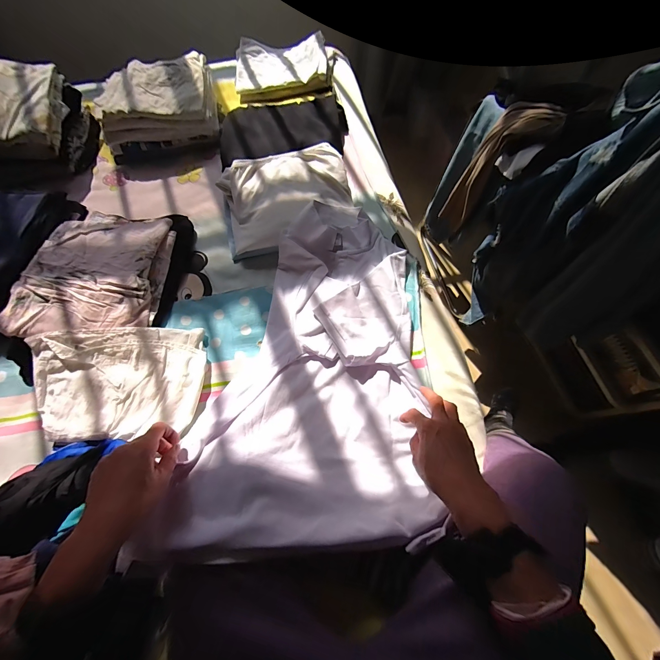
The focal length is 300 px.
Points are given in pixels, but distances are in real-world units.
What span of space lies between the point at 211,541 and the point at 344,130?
37.19 inches

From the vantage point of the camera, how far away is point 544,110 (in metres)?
0.71

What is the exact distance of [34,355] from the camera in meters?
0.56

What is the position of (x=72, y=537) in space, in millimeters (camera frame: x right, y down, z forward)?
(-251, 203, 291)

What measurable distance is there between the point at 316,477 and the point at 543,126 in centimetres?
90.2

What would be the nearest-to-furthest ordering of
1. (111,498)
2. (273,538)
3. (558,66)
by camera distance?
(111,498), (273,538), (558,66)

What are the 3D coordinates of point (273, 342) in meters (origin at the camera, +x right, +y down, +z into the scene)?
(-0.110, 0.024, 0.587)

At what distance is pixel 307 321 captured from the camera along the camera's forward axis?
0.61 metres

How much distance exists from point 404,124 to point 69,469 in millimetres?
1935

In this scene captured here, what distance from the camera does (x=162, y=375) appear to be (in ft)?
1.92

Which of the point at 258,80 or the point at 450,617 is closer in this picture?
the point at 450,617

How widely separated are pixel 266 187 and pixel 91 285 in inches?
16.56

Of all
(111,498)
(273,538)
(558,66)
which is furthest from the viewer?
(558,66)

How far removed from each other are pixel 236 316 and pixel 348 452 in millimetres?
358

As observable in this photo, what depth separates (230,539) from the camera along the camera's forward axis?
14.46 inches

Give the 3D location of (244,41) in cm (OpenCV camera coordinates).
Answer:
(-27.8, -93.8, 97.0)

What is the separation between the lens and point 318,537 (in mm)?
396

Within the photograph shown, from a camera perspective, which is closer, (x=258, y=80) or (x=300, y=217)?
(x=300, y=217)

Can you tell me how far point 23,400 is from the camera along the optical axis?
0.58 metres

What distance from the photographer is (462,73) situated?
1.33 meters

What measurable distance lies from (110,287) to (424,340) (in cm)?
63.2

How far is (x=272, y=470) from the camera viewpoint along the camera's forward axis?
16.94 inches

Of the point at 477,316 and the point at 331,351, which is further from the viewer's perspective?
the point at 477,316
